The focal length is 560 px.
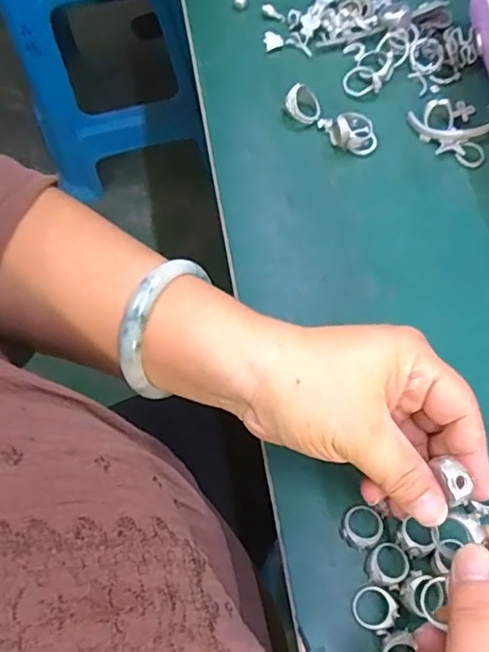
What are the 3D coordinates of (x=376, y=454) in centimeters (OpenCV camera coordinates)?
(5.4, 5.3, 22.5)

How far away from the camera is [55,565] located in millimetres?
171

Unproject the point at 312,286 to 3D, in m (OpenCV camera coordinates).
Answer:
(0.044, -0.024, 0.360)

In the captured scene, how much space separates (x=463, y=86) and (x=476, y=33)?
0.035 m

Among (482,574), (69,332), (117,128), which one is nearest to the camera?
(482,574)

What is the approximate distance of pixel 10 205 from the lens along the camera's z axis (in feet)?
0.896

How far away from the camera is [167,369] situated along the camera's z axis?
10.30 inches

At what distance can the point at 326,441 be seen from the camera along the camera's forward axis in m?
0.227

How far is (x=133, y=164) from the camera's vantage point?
3.884ft

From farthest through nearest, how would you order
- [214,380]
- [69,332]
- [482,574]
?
[69,332], [214,380], [482,574]

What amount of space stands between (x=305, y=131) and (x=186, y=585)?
314 mm

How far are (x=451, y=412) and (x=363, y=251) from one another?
0.163 m

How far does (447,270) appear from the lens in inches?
14.21

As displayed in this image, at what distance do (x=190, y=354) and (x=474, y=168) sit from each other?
258 millimetres

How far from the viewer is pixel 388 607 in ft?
0.897

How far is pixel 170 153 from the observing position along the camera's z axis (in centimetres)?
118.3

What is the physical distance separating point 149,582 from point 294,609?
0.124 m

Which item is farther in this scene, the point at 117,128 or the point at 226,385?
the point at 117,128

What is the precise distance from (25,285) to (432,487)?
0.669ft

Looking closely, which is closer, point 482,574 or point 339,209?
point 482,574

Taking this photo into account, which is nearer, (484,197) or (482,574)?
(482,574)

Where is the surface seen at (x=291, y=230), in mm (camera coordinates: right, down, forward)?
(31, -61, 375)

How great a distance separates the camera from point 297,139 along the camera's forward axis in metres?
0.406
